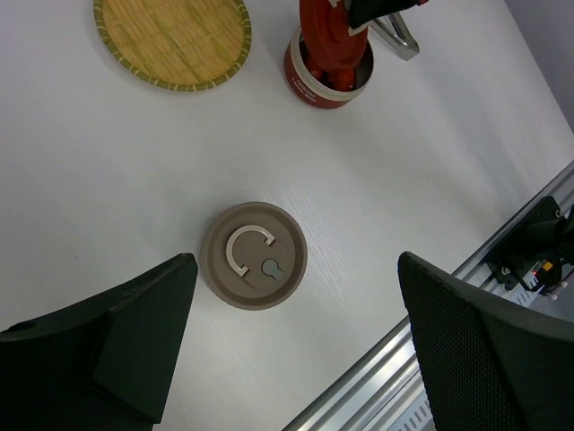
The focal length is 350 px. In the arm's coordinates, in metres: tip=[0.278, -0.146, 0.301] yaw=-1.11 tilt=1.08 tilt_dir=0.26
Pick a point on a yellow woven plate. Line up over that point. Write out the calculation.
Yellow woven plate: at (182, 45)
Where the gripper would land: (222, 270)
Offset right in the image ≈ -0.052 m
Offset up in the image ≈ 0.271 m
Image right, in the arm's axes = (cos(yaw), sin(yaw)) = (cos(-1.11), sin(-1.11)) = (0.445, -0.896)
Image up, in the arm's axes = (-sin(yaw), cos(yaw)) = (0.896, 0.445)
Move = offset right · image right + offset up · image up = -0.052 · (0.445, -0.896) + 0.271 · (0.896, 0.445) = (0.220, 0.167) m
New position = tip + move = (0.278, -0.146) + (0.220, 0.167) = (0.498, 0.021) m
Length of the move = √(0.220² + 0.167²) = 0.276 m
Lined up to begin with (within 0.02 m)? 0.276 ≥ 0.02, so no
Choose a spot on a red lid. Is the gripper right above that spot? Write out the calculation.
Red lid: at (335, 49)
Where the gripper would land: (222, 270)
Offset right in the image ≈ 0.119 m
Offset up in the image ≈ 0.253 m
Image right, in the arm's axes = (cos(yaw), sin(yaw)) = (cos(-1.11), sin(-1.11)) = (0.445, -0.896)
Image up, in the arm's axes = (-sin(yaw), cos(yaw)) = (0.896, 0.445)
Move = offset right · image right + offset up · image up = 0.119 · (0.445, -0.896) + 0.253 · (0.896, 0.445) = (0.280, 0.006) m
New position = tip + move = (0.278, -0.146) + (0.280, 0.006) = (0.558, -0.140) m
Length of the move = √(0.280² + 0.006²) = 0.280 m
Lined up (within 0.02 m)? 0.280 ≥ 0.02, so no
